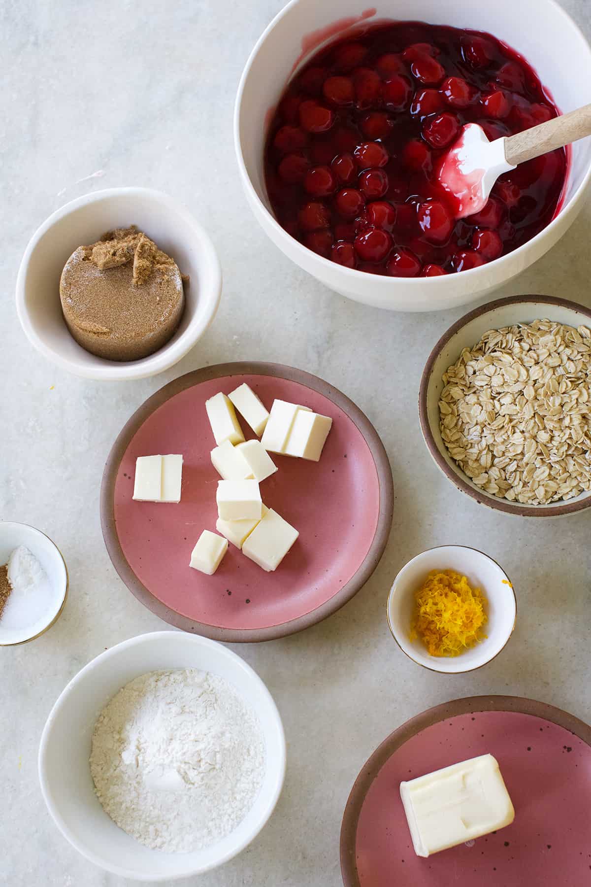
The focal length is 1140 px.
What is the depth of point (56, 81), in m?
0.794
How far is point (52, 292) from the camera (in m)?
0.735
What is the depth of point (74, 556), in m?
0.774
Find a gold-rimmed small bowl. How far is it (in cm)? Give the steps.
Position in the image: (476, 579)
Endpoints: (388, 599), (515, 611)
Size in the image = sqrt((515 - 388)^2 + (611 - 599)^2) = 128 px
Actual size: about 8.1 cm
Distance = focal length * actual size / size in the image = 1140 * 8.1 / 128 = 72.1 cm
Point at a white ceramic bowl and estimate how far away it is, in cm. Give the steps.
Position in the image: (78, 743)
Endpoints: (85, 855), (213, 640)
Size in the image = sqrt((213 - 85)^2 + (855 - 640)^2) = 250 px
Actual size: about 15.5 cm
Distance = focal length * actual size / size in the image = 1140 * 15.5 / 250 = 70.7 cm
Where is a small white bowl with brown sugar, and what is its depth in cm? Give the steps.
Position in the image: (87, 234)
Endpoints: (19, 316), (211, 241)
Size in the image = sqrt((211 - 19)^2 + (316 - 241)^2) = 206 px
Actual size: about 13.0 cm
Distance = focal length * actual size / size in the image = 1140 * 13.0 / 206 = 71.9 cm
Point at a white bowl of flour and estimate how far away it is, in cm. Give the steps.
Position in the image: (163, 758)
Endpoints: (82, 853), (243, 662)
Size in the image = sqrt((243 - 82)^2 + (853 - 662)^2) = 250 px
Actual size: about 15.7 cm
Distance = focal length * actual size / size in the image = 1140 * 15.7 / 250 = 71.6 cm
